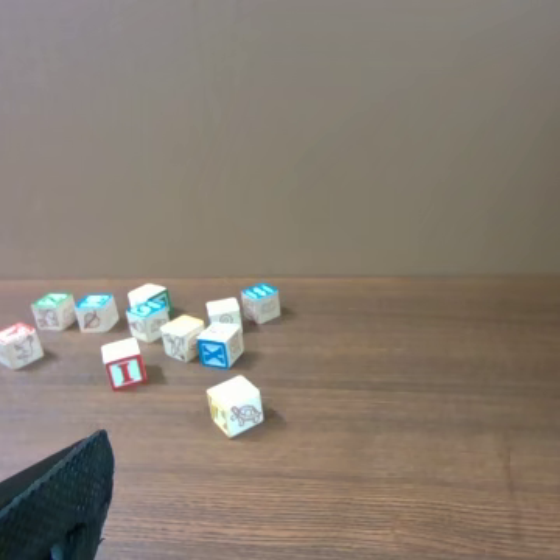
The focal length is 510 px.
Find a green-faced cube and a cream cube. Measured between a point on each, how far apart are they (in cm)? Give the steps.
Green-faced cube: pixel (55, 316), depth ≈ 53.3 cm
Cream cube: pixel (182, 329), depth ≈ 47.2 cm
Offset across the image ≈ 15.8 cm
Depth offset = 53.3 − 47.2 = 6.1 cm
Distance = √(offset across the image² + depth offset²) = √(15.8² + 6.1²) = 16.9 cm
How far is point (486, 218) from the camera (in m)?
0.608
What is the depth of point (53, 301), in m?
0.534
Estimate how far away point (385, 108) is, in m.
0.562
